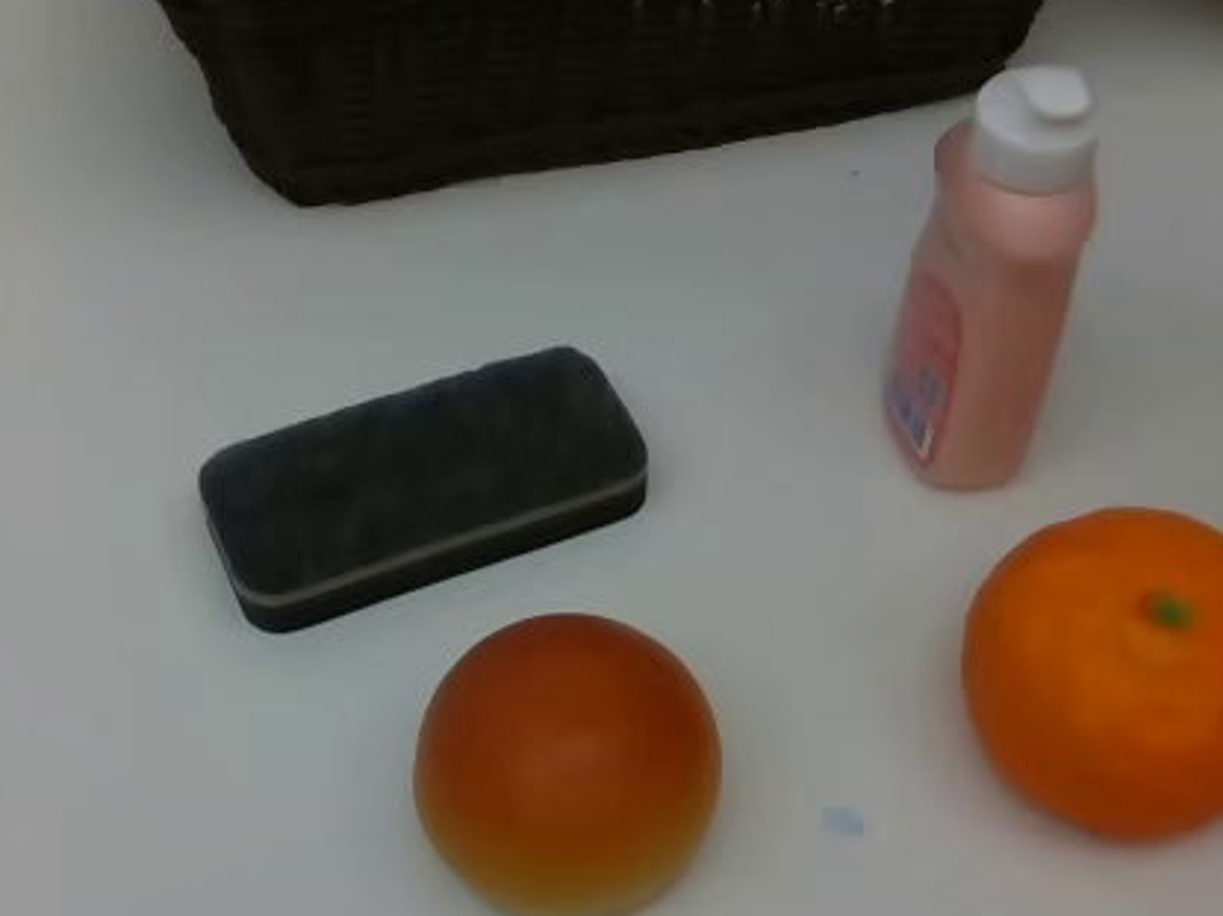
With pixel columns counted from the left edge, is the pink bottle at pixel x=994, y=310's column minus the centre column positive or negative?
positive
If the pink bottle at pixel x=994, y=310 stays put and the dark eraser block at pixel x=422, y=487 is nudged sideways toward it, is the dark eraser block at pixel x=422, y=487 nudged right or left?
right
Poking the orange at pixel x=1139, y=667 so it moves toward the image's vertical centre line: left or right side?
right
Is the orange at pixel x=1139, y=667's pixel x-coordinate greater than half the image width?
yes
